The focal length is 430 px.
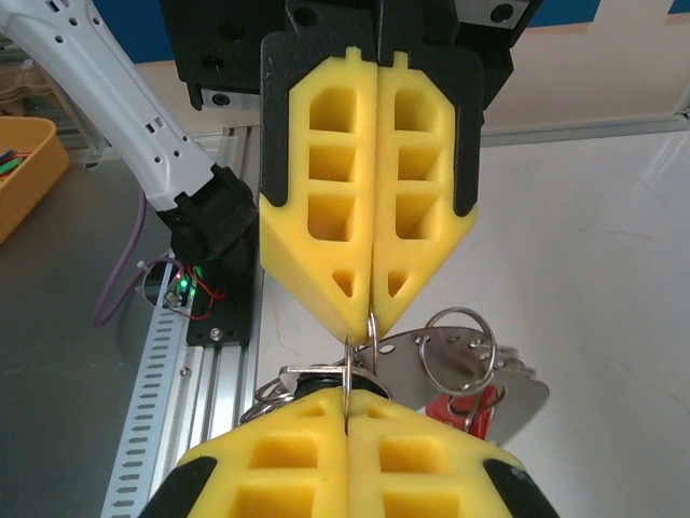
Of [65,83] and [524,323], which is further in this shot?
[524,323]

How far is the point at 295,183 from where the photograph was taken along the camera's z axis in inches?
3.60

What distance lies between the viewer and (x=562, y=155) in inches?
24.76

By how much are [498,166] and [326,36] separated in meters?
0.58

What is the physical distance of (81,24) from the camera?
0.33 m

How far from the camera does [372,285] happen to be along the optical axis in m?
0.10

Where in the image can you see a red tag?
[466, 412]

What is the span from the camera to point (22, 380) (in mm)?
453

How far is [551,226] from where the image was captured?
54.5 centimetres

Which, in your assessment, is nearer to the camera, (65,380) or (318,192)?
(318,192)

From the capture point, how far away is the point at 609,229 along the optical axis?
0.54 metres

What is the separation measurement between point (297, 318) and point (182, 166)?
7.98 inches

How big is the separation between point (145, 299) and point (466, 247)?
40.0 centimetres

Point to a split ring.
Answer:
[458, 345]

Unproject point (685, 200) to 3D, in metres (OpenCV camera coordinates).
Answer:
(0.456, -0.078, 0.559)

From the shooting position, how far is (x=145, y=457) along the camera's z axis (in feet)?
1.30

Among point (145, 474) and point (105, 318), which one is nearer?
point (145, 474)

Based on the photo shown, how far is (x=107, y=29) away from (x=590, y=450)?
0.55 m

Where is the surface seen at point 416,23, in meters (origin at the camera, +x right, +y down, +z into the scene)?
(0.018, -0.056, 0.100)
